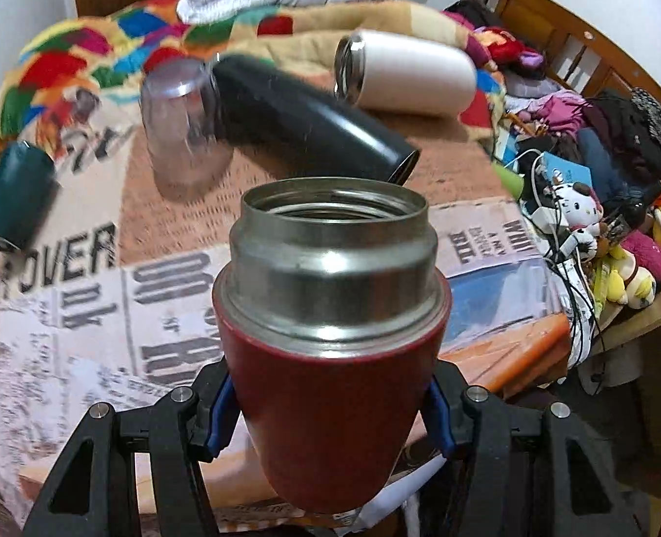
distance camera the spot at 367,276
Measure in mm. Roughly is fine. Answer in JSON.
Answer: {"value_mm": 58}
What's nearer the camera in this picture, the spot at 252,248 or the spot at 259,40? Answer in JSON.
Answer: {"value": "spot at 252,248"}
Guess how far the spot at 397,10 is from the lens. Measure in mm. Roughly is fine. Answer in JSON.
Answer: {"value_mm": 456}
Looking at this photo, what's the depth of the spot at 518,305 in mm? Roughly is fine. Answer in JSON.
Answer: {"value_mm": 211}
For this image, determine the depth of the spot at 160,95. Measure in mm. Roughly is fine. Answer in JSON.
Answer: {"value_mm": 148}
